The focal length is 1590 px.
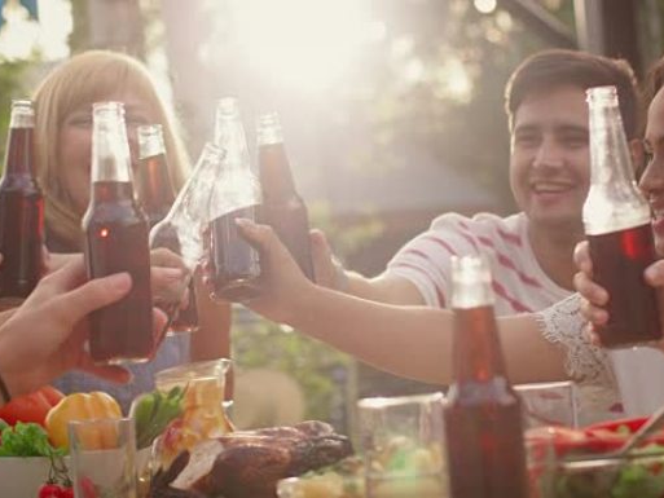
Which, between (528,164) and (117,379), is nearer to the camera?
(117,379)

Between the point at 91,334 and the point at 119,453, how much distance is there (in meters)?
0.17

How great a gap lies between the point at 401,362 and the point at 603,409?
1.33ft

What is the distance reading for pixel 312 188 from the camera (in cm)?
2706

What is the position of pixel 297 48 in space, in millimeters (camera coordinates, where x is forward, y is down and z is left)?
(13918, -1753, 305)

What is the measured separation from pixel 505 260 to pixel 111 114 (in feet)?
6.73

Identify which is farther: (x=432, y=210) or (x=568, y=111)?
(x=432, y=210)

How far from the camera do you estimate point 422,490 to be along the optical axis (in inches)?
69.6

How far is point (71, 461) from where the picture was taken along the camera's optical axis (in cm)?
222

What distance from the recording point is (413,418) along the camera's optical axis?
1827 mm

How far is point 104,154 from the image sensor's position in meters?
2.24

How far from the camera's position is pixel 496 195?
2616 cm

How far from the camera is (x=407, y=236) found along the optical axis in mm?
26805

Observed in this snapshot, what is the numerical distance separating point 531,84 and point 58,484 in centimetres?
212

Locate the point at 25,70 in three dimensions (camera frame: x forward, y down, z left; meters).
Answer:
(9.30, -1.04, 1.78)

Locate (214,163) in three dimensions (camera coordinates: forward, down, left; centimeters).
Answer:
(252, -13, 19)

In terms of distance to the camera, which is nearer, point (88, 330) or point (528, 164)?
point (88, 330)

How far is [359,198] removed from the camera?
86.0 feet

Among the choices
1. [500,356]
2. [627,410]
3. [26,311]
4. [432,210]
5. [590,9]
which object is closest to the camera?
[500,356]

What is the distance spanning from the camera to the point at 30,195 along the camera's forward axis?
2795 millimetres

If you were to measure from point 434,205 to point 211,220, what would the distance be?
23441 mm

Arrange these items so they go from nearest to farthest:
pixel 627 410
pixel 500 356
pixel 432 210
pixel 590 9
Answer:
pixel 500 356 → pixel 627 410 → pixel 590 9 → pixel 432 210

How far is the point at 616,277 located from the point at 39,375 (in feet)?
2.67
